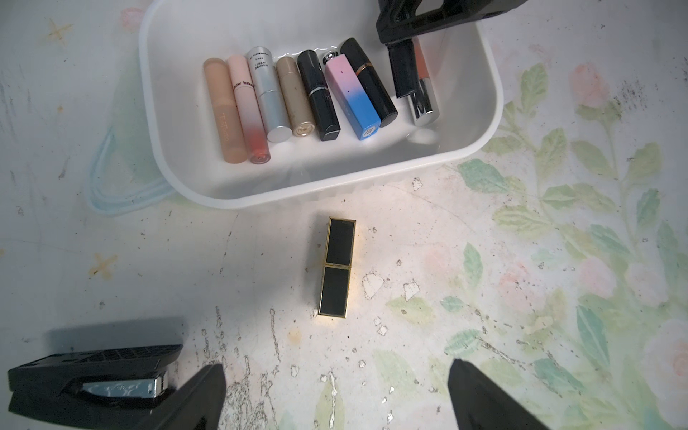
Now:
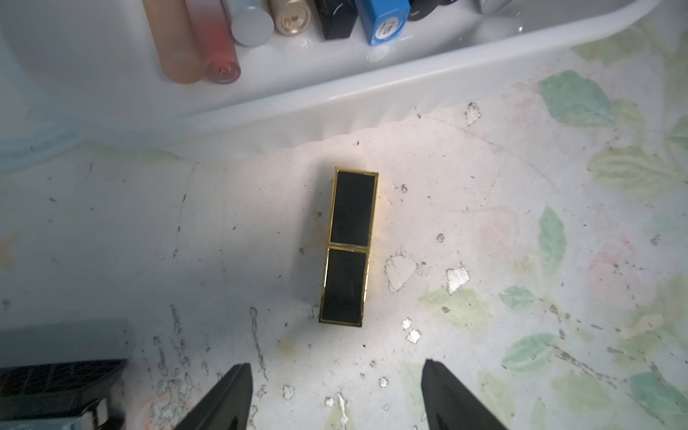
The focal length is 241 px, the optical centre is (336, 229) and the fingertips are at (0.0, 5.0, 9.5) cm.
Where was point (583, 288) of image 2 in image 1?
[496, 298]
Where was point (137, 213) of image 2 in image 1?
[198, 243]
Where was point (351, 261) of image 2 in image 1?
[339, 274]
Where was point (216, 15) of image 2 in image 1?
[259, 129]
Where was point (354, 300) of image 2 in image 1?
[341, 300]
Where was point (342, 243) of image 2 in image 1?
[333, 263]
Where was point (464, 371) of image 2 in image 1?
[418, 356]
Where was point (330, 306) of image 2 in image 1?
[325, 304]
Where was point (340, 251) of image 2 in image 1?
[332, 268]
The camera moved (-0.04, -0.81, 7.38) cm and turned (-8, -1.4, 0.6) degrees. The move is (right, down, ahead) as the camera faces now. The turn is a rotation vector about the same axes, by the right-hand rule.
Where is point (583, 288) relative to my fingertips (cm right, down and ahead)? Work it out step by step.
In image 1: (496, 298)
Lens distortion: small
Corrected for the turn = (496, 298) rotated by (8, 1.4, -0.6) degrees = (500, 262)
Parallax in x = 500 - 583 = -83 px
Pixels from centre = 500 - 336 = 164 px
Depth = (focal length * move right - pixels from centre * move ahead) / parallax = (241 * (-0.04) - 164 * 7.38) / (-83) = (-9.64 - 1210.32) / (-83) = -1219.96 / (-83) = 14.7 cm
Right of the camera ≈ 15.1 cm
Down from the camera ≈ 3.3 cm
Offset = (right, down, depth) - fingertips = (15.1, 3.3, 14.7) - (0.0, 5.0, 9.5) = (15.1, -1.7, 5.2) cm
Between the fingers? no
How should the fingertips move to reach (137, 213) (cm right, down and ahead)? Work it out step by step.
In image 1: (198, 243)
Lens distortion: small
Corrected for the turn = (198, 243) rotated by (8, 1.4, -0.6) degrees = (206, 211)
Parallax in x = 206 - 137 = 69 px
Pixels from centre = 206 - 336 = -130 px
Depth = (focal length * move right - pixels from centre * move ahead) / parallax = (241 * (-0.04) - (-130) * 7.38) / 69 = (-9.64 - (-959.4)) / 69 = 949.76 / 69 = 13.8 cm
Right of the camera = (x - centre x) * depth / focal length = (137 - 336) * 13.8 / 241 = -11.4 cm
Down from the camera = (y - centre y) * depth / focal length = (213 - 229) * 13.8 / 241 = -0.9 cm
Offset = (right, down, depth) - fingertips = (-11.4, -0.9, 13.8) - (0.0, 5.0, 9.5) = (-11.4, -5.9, 4.3) cm
Between the fingers? no
